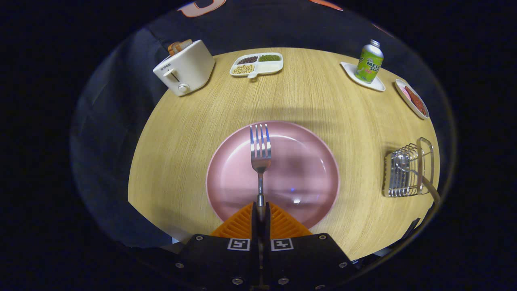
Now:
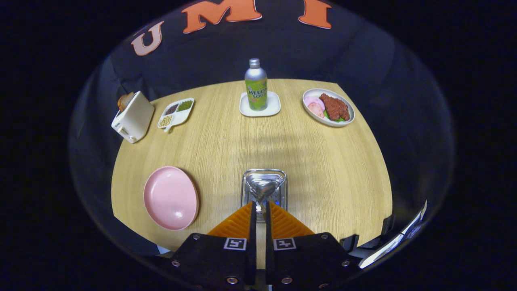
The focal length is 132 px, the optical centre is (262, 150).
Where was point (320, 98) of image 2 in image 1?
[405, 89]
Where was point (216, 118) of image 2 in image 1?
[323, 76]
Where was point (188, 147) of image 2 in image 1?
[296, 101]
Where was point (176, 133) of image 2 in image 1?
[266, 83]
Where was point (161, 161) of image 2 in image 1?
[243, 115]
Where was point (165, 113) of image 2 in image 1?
[239, 62]
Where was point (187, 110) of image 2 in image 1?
[277, 62]
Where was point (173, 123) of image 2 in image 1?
[259, 71]
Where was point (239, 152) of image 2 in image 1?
[367, 119]
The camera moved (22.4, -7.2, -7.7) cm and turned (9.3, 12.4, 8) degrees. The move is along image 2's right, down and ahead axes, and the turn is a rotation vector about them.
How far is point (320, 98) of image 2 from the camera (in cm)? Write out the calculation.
In image 1: (405, 89)
Lens distortion: too large to triangulate
Estimated depth ~ 41.9 cm
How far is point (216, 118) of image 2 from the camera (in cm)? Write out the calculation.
In image 1: (323, 76)
Lens distortion: too large to triangulate
Estimated depth ~ 41.6 cm
